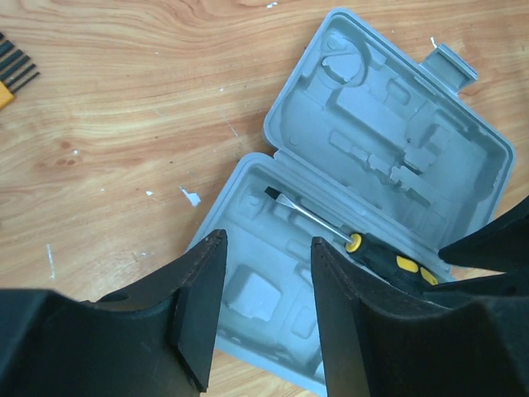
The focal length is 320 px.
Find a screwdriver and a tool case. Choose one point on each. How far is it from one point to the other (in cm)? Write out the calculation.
Screwdriver: pixel (408, 276), depth ≈ 23.1 cm
Tool case: pixel (383, 152), depth ≈ 25.3 cm
Difference in the image plane ≈ 9.3 cm
Depth difference = 25.3 − 23.1 = 2.2 cm
Total distance = √(difference in the image plane² + depth difference²) = √(9.3² + 2.2²) = 9.6 cm
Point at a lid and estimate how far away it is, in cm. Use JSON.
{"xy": [378, 120], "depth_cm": 24.6}
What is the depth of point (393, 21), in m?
0.276
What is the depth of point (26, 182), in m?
0.194
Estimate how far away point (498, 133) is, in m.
0.274
